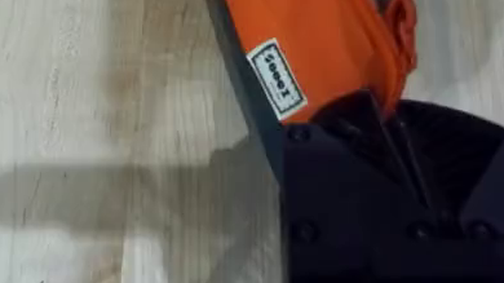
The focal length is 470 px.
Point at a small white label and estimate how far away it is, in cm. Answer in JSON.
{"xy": [277, 79], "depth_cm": 21.3}
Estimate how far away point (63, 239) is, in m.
0.23
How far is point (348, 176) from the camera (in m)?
0.14
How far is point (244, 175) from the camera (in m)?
0.27
